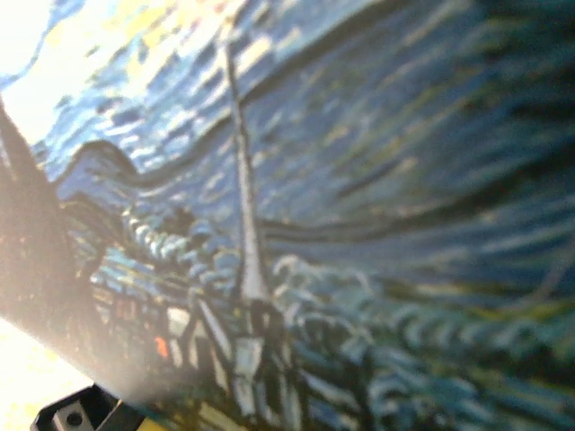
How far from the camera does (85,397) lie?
0.147 metres

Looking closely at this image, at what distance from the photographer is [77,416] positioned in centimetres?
14.1
